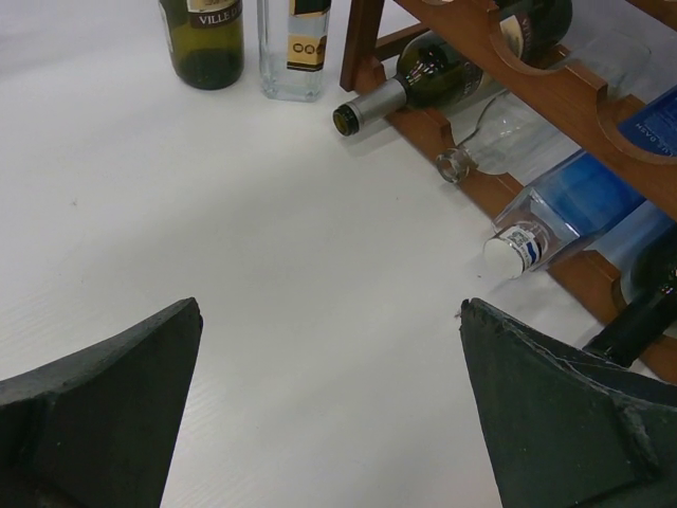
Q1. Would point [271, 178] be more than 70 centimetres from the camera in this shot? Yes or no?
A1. No.

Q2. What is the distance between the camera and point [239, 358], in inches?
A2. 13 inches.

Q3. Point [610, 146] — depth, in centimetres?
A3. 29 centimetres.

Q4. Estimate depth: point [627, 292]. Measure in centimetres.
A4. 36 centimetres.

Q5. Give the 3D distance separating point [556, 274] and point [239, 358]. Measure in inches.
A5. 10 inches.

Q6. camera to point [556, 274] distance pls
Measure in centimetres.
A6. 38 centimetres.

